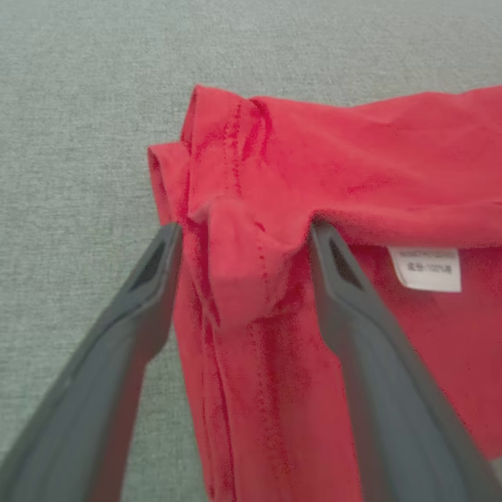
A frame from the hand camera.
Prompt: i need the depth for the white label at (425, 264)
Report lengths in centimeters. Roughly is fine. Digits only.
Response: 14

